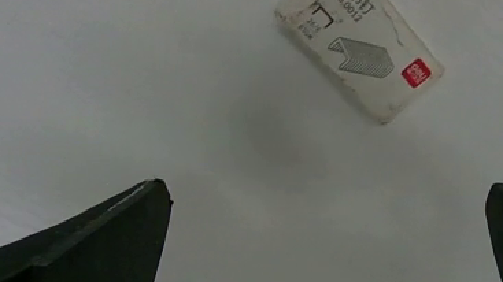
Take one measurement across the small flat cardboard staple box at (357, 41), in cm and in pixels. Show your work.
Actual size ~ 2.9 cm
Edge pixels: (326, 72), (393, 7)
Size in pixels = sqrt((393 - 326)**2 + (72 - 7)**2) = 93 px
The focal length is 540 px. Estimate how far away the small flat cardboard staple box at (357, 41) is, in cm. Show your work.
Depth = focal length * actual size / size in pixels = 540 * 2.9 / 93 = 16.8 cm
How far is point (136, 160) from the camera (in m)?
0.187
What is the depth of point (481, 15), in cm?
19.7
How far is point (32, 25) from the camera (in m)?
0.161
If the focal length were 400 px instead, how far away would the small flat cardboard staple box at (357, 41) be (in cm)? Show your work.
Depth = focal length * actual size / size in pixels = 400 * 2.9 / 93 = 12.5 cm
